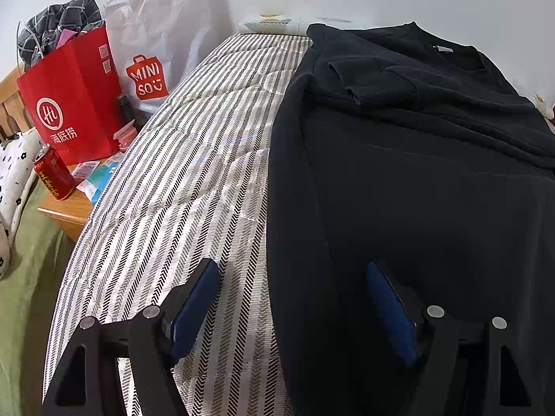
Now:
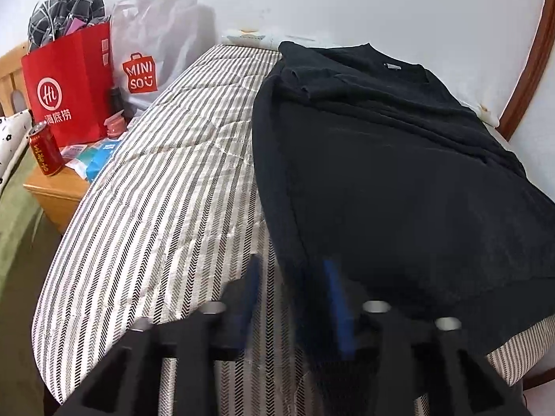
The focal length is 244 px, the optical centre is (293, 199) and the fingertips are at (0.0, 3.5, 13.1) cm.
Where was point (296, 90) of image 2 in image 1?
[339, 94]
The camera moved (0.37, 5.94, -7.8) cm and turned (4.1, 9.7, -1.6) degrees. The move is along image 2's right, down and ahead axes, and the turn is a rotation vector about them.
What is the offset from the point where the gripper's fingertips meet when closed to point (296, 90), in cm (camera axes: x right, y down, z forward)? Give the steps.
In image 1: (339, 94)
Lens distortion: too large to triangulate
Depth ≈ 28.9 cm
Right of the camera ≈ 0.4 cm
Down from the camera ≈ -13.8 cm
Offset = (right, down, depth) - fingertips = (0.4, -13.8, 28.9) - (0.0, 3.5, 13.1) = (0.4, -17.3, 15.8) cm
Between the fingers? no
